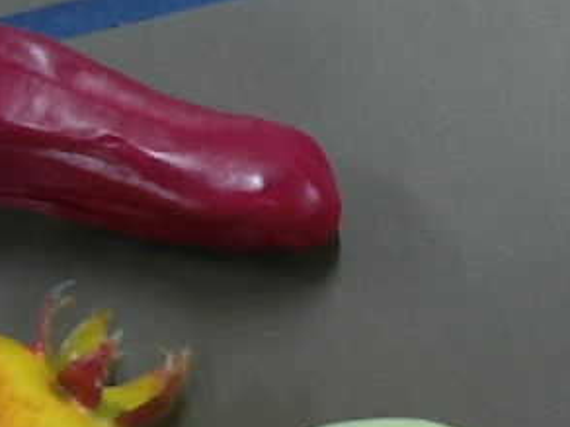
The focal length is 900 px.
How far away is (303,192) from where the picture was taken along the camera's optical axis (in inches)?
7.51

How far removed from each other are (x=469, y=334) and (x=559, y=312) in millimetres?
20

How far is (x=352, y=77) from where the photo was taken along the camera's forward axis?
0.696 feet

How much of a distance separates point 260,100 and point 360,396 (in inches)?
2.89

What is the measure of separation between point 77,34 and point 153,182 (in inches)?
2.43

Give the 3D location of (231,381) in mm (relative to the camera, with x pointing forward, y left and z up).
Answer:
(208, 12, -39)

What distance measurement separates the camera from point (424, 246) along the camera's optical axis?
0.665 feet

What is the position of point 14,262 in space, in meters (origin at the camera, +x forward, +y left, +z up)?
(0.224, 0.067, -0.012)

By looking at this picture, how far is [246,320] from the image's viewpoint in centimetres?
20.9

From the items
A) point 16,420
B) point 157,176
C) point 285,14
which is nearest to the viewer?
point 16,420

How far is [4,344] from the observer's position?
17.4 cm

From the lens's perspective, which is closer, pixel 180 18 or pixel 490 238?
pixel 490 238

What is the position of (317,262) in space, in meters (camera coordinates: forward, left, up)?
(0.207, -0.007, -0.011)

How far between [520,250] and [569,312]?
17mm

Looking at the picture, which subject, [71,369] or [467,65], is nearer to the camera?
[71,369]

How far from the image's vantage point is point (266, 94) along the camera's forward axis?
0.216m

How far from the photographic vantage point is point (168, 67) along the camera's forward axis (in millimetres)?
223

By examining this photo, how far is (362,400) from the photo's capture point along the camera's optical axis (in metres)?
0.201

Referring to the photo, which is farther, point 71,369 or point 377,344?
point 377,344

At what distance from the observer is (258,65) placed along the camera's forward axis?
21.8 centimetres

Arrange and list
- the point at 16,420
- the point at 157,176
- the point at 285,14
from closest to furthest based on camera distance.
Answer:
the point at 16,420, the point at 157,176, the point at 285,14

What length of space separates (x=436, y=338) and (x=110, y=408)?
2.83 inches

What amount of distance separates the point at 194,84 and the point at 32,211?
0.051m
